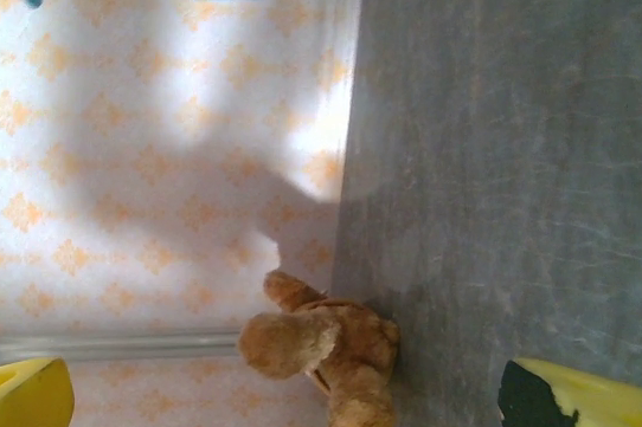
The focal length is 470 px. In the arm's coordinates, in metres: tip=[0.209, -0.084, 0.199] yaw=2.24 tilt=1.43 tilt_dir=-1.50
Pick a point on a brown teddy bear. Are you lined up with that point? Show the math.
Brown teddy bear: at (323, 337)
Spot straight below the gripper: right of the image
Offset right in the image ≈ -0.357 m
Offset up in the image ≈ -0.037 m
Image right, in the arm's axes = (cos(yaw), sin(yaw)) = (cos(2.24), sin(2.24)) = (-0.620, 0.784)
Image up, in the arm's axes = (-sin(yaw), cos(yaw)) = (-0.784, -0.620)
Move = offset right × image right + offset up × image up = -0.357 × (-0.620, 0.784) + (-0.037) × (-0.784, -0.620) = (0.250, -0.257) m
Target = tip + move = (0.209, -0.084) + (0.250, -0.257) = (0.459, -0.341) m
Length of the move = √(0.250² + (-0.257)²) = 0.359 m
Lined up (within 0.02 m)? 0.359 ≥ 0.02, so no
